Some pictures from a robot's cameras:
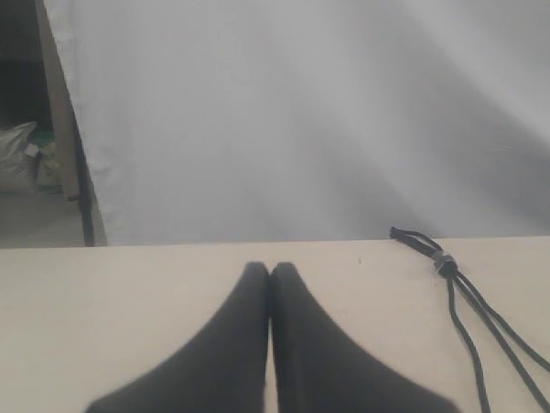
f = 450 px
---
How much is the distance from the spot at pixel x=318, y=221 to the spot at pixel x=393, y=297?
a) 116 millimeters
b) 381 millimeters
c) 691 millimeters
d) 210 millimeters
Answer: b
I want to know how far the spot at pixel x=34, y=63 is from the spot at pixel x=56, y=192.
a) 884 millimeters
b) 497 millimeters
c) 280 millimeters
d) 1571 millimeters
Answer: a
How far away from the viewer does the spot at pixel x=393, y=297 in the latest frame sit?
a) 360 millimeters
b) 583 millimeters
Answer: b
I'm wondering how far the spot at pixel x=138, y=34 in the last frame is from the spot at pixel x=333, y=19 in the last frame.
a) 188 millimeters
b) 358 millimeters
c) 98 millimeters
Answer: b
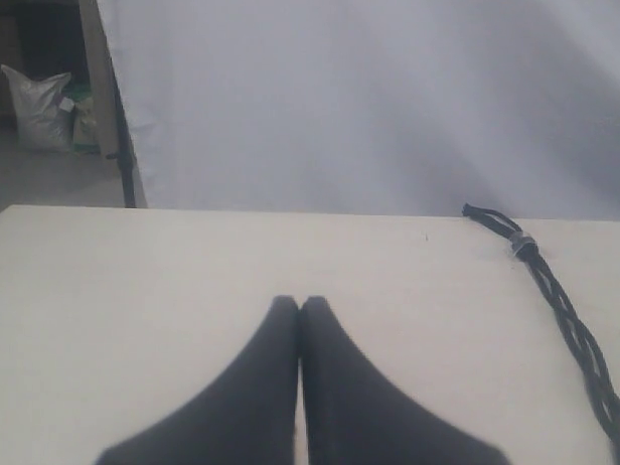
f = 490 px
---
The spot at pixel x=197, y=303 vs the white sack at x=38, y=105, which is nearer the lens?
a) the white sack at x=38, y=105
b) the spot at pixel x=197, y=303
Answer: b
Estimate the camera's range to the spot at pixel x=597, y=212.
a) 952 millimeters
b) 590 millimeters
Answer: a
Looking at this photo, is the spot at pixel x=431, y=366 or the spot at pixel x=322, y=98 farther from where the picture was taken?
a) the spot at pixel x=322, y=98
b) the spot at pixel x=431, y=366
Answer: a
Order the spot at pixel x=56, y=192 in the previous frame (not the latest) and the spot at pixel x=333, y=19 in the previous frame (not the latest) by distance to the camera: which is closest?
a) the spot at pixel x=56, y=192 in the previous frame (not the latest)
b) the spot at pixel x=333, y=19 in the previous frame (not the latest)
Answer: b
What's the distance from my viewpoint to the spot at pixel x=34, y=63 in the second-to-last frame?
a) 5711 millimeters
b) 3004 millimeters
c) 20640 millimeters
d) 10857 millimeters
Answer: b
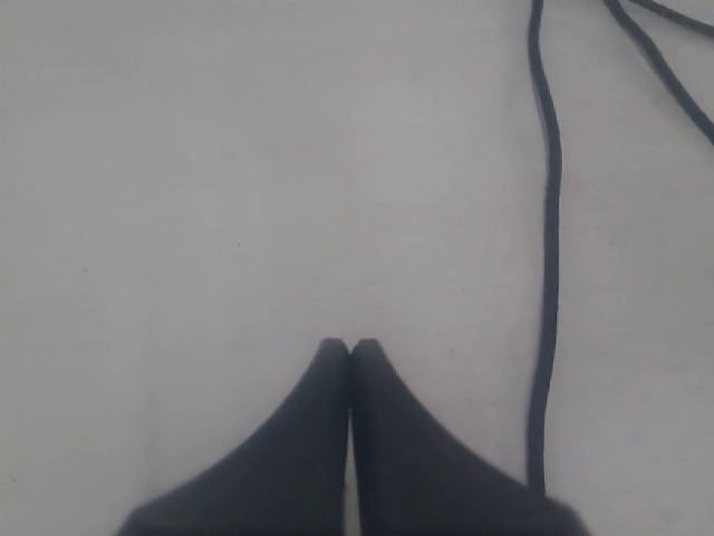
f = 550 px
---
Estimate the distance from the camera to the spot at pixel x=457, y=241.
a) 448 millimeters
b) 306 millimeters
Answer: b
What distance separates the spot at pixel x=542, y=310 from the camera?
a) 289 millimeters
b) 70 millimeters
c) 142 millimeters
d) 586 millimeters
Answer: a
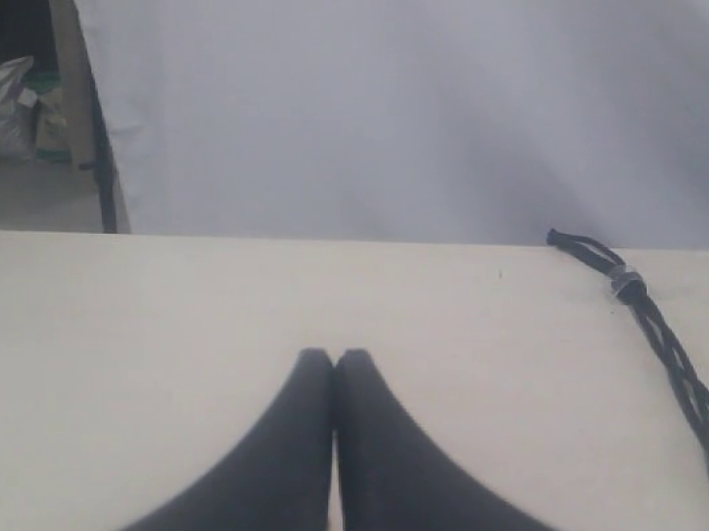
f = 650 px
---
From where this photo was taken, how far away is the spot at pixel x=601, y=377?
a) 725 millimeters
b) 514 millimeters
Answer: b
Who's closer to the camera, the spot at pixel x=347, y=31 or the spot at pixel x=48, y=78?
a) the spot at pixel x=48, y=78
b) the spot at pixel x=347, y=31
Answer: b
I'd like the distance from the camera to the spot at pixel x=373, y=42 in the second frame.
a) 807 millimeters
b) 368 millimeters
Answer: a
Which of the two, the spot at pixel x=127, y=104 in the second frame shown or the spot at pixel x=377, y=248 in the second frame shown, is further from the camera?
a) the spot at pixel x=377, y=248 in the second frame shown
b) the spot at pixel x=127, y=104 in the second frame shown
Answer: b
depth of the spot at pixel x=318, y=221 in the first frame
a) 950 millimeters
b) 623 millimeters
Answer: a
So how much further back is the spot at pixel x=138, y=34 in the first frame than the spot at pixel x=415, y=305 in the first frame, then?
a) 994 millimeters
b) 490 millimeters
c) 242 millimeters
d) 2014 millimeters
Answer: c
